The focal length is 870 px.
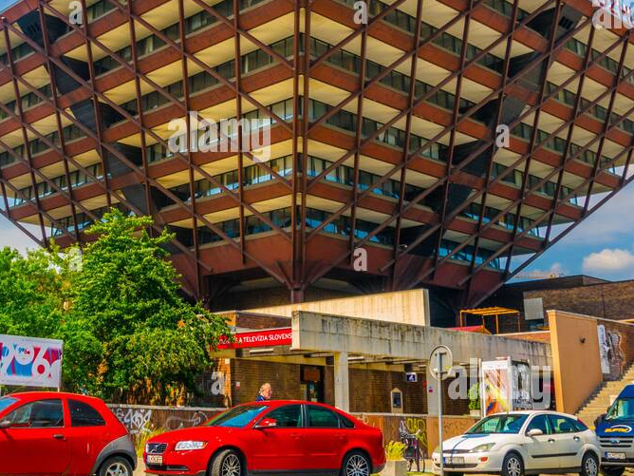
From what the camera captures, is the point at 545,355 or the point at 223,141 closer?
the point at 545,355

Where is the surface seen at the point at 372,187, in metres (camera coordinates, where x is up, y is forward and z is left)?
(3.08, 53.59, -3.32)

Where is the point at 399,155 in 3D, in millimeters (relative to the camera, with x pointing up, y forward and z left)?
(5152, 54813, -5036)

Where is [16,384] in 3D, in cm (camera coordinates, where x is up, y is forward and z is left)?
(-396, 2315, 810)

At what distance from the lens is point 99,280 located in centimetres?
3307

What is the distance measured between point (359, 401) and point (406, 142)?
18796mm

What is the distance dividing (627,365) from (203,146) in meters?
26.2

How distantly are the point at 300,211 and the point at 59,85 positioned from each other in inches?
752

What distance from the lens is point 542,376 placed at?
42257mm

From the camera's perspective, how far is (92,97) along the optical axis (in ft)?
179

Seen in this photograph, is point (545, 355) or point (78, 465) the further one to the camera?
point (545, 355)

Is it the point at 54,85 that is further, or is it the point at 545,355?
the point at 54,85

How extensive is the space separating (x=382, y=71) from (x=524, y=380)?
19231 millimetres

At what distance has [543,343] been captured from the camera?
42947 millimetres

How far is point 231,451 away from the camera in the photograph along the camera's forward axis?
15743mm

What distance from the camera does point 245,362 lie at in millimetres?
34820

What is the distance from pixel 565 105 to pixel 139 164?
29430 mm

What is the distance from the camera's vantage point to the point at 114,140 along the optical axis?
5519 centimetres

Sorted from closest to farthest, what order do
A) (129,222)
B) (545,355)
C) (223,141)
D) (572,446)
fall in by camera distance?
(572,446)
(129,222)
(545,355)
(223,141)

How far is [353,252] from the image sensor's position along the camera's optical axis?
5504cm

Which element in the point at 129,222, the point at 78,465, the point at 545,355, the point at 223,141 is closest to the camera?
the point at 78,465

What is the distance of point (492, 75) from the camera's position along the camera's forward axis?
54.9 m

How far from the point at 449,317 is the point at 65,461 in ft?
177
